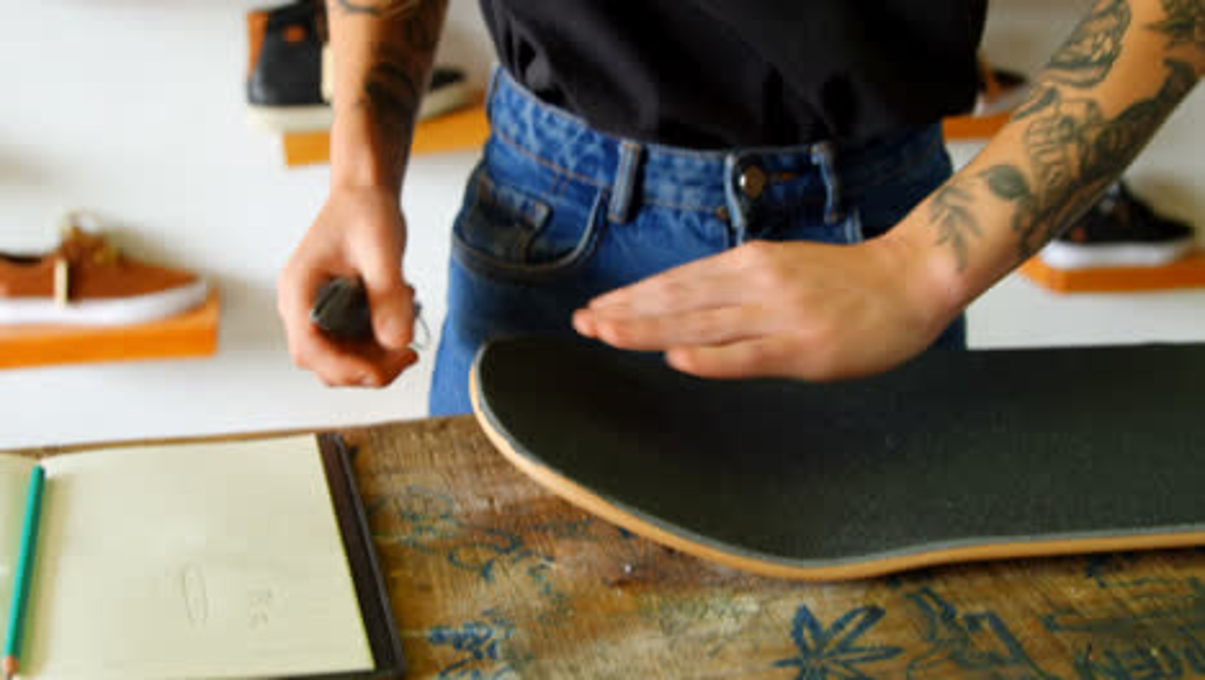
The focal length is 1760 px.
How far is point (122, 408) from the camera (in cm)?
222.6
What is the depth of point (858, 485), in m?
1.079
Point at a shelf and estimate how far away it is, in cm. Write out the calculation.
Position in the image: (426, 137)
Opposite edges: (284, 150), (487, 127)
Span in the image = √((487 - 284)² + (150 - 127)²) = 204 px
Physical span ≈ 23.2 cm
Depth = focal length · physical span / span in the image = 1760 · 23.2 / 204 = 200.2 cm
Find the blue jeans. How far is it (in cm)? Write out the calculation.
Position in the image: (642, 215)
Opposite edges: (451, 261), (946, 158)
Span in the image = √((946 - 451)² + (261 - 158)²) = 506 px
Physical span ≈ 36.1 cm
Depth = focal length · physical span / span in the image = 1760 · 36.1 / 506 = 125.6 cm
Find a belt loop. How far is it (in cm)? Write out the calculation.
Position in the image: (830, 181)
Opposite edges: (822, 142), (835, 222)
Span in the image = √((835 - 822)² + (222 - 142)²) = 81 px
Physical span ≈ 5.6 cm
Depth = focal length · physical span / span in the image = 1760 · 5.6 / 81 = 121.7 cm
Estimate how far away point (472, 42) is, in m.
2.132
